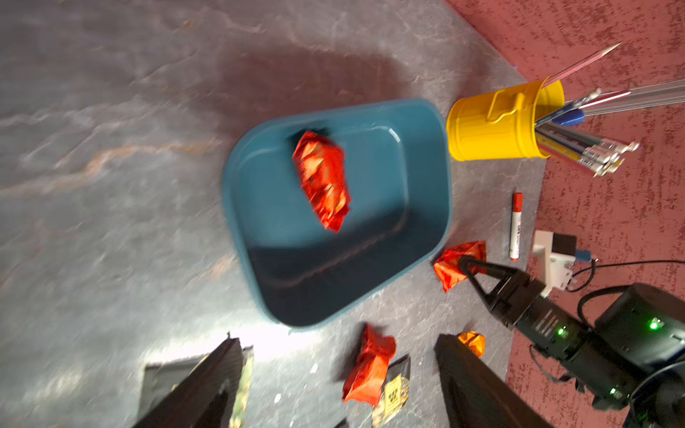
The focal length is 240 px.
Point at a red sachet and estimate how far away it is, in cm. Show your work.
Position in the image: (317, 156)
Opposite edges: (302, 188), (344, 174)
Span in pixels = sqrt((344 - 302)^2 + (188 - 174)^2) = 44 px
Physical span ≈ 4.2 cm
Distance from the camera = focal length * physical span / span in pixels = 240 * 4.2 / 44 = 22.9 cm
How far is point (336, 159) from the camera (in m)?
0.224
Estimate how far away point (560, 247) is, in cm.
32.7
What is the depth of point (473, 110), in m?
0.337
